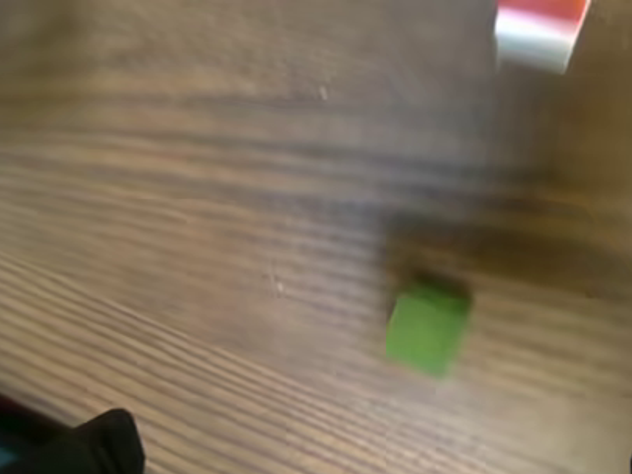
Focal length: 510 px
The depth of the green cube at pixel (430, 328) is 8 inches.
Projected onto the approach axis, the distance from the fingertips to the white cube at pixel (533, 50) comes to 5 inches.
For the fingers to line up with the white cube at pixel (533, 50), the hand should shift 2 inches right.
